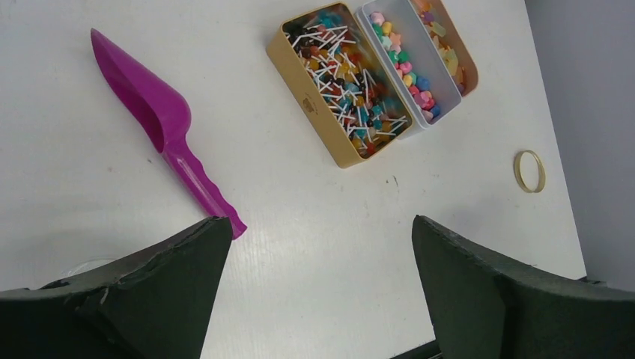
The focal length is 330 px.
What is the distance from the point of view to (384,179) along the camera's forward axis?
0.469 m

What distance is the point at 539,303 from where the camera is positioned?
0.200ft

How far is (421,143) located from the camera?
516 mm

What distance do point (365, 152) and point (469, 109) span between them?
279 mm

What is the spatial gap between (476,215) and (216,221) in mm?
517

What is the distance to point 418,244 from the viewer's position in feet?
0.452

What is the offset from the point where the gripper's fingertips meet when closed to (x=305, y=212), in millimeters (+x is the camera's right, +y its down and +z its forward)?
(-20, 18, 253)

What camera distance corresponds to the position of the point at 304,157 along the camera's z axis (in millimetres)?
414

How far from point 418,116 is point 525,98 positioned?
15.61 inches

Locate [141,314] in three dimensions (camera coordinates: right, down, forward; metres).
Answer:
(-0.045, 0.032, 0.079)

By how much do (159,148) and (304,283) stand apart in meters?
0.217

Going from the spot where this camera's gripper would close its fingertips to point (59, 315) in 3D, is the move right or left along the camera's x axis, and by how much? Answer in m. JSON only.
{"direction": "left", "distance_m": 0.043}

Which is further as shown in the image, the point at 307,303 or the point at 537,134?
the point at 537,134

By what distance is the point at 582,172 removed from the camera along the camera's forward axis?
2.312 ft

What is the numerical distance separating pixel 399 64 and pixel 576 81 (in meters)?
0.480

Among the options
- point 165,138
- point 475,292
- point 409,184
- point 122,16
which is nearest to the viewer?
point 475,292

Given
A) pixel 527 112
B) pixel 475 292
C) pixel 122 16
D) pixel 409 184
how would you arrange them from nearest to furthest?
pixel 475 292
pixel 122 16
pixel 409 184
pixel 527 112

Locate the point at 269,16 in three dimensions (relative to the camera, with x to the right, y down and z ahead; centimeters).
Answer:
(-7.0, -21.8, 42.4)

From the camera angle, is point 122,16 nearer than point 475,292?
No

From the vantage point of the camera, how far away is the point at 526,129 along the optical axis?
26.15 inches

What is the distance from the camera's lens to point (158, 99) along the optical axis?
29.0 cm

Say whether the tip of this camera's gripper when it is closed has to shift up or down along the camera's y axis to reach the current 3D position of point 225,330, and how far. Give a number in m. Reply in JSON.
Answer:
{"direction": "down", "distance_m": 0.135}

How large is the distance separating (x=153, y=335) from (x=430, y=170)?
0.487 meters

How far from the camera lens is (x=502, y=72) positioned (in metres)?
0.659

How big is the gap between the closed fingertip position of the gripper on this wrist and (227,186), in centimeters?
23.9

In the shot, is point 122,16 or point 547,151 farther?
point 547,151

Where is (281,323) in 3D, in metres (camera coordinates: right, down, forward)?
(-0.047, 0.158, 0.365)
